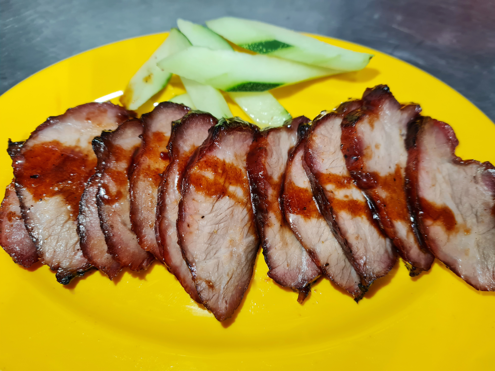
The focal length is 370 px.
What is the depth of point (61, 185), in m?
0.16
